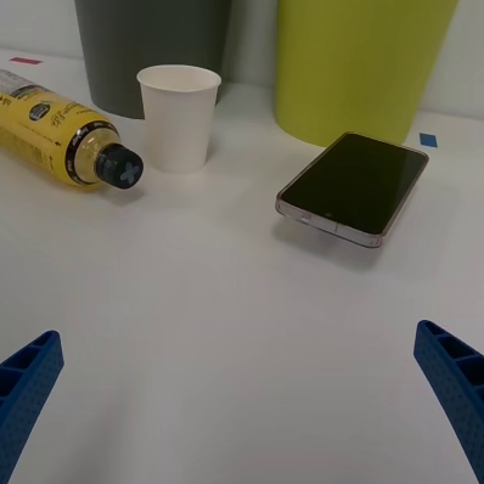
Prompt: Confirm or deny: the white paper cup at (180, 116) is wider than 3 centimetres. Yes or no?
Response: Yes

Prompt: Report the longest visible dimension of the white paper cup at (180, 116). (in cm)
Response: 10.2

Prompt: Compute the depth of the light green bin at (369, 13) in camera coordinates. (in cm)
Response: 42.9

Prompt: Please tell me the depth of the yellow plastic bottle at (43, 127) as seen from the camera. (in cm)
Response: 37.8

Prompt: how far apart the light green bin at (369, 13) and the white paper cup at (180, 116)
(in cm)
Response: 19.5

